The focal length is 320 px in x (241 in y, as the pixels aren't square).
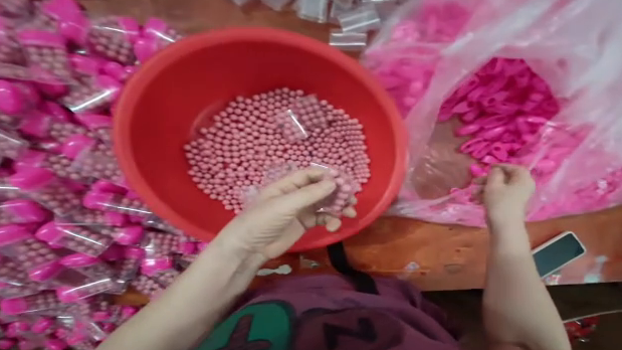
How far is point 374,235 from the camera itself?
1.728 ft

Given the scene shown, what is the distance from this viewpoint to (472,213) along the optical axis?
50.4 centimetres

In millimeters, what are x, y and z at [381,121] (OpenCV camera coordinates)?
(94, -91, 442)

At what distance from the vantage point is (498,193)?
1.291 feet

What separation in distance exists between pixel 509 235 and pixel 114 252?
1.829ft

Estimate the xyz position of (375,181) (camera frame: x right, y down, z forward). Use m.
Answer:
(0.095, 0.012, 0.469)

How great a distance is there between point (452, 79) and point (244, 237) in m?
0.298

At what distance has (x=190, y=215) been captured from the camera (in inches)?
16.43

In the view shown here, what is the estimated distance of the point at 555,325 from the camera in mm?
263

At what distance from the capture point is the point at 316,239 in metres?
0.420

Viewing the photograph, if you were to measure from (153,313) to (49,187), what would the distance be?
10.12 inches

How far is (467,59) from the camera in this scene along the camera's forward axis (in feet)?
1.140

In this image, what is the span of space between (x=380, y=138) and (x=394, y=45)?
0.524 feet

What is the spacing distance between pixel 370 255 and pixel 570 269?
0.447 m

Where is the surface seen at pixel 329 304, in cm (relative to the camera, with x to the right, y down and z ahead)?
(1.6, 16.3, 28.1)

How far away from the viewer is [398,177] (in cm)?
43.6

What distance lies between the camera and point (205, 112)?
489mm
